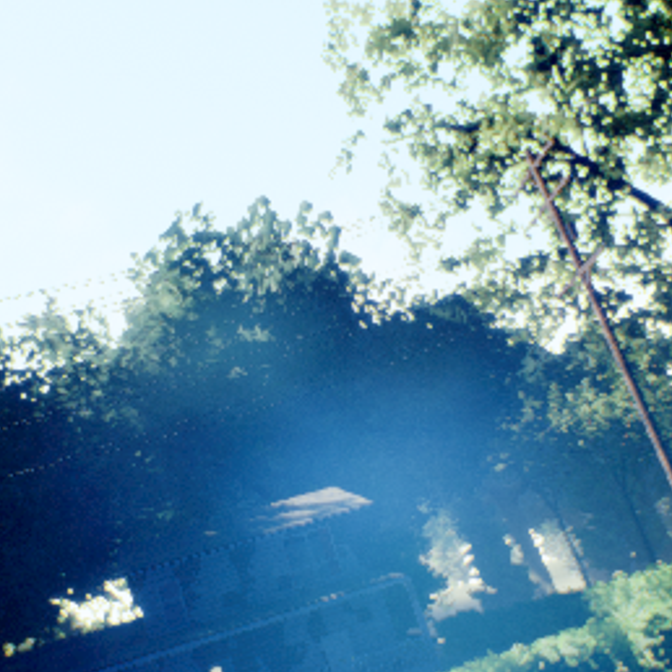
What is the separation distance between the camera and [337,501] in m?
38.5

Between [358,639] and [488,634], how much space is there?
73.9 feet

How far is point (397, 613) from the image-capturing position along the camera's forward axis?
51977 millimetres

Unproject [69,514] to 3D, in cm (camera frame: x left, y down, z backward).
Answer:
(1594, 1077, -4778)

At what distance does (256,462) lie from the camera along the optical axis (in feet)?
192

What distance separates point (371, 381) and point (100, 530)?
23887mm

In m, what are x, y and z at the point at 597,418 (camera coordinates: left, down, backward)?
(-22.28, 7.50, -72.90)

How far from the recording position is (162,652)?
2894 cm

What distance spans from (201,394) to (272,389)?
20.0ft

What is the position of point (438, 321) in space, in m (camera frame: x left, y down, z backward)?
(-6.67, -0.63, -56.50)

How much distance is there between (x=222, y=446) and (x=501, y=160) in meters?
39.6

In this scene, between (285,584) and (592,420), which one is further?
(592,420)

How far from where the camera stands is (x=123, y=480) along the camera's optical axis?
58.3 metres

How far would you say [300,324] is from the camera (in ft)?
207

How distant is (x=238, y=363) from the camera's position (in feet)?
188

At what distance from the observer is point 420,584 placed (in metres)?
54.1

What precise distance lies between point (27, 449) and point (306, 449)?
64.1 feet

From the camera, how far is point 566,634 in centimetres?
1766

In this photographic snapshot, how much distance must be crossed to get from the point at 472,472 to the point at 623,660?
49424 millimetres
